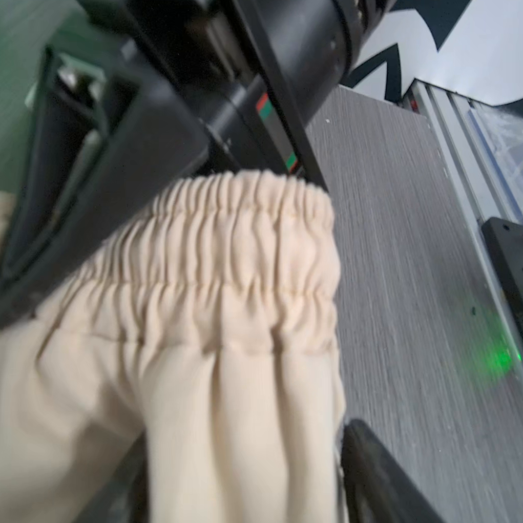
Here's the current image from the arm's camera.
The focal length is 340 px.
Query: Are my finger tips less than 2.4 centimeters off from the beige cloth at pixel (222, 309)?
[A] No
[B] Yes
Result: A
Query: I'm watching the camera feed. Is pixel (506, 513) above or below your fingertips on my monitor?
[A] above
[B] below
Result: B
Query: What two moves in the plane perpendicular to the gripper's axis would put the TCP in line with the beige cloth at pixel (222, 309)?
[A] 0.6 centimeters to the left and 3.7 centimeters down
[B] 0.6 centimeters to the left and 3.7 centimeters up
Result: B
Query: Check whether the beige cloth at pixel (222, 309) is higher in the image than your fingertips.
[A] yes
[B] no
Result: A
